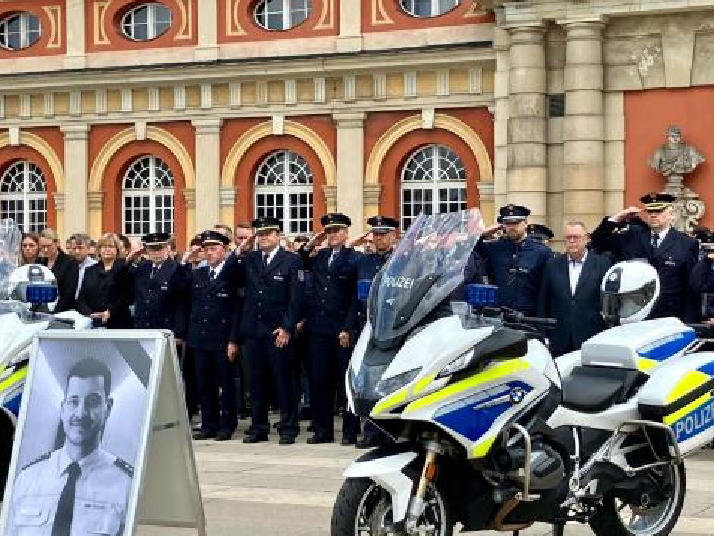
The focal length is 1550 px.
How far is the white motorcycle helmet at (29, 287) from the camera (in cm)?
942.2
